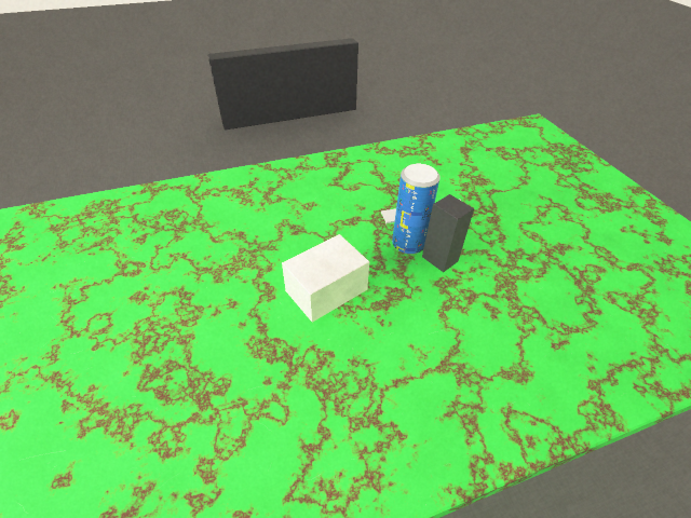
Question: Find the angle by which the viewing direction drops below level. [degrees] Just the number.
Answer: 46

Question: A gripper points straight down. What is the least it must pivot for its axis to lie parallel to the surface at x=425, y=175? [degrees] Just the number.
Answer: 90

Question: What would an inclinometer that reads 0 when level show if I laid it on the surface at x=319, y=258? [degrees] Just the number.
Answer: 0

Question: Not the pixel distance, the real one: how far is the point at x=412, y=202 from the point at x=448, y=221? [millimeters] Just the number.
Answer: 55

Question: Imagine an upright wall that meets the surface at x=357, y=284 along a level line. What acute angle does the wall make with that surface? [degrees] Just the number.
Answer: 0

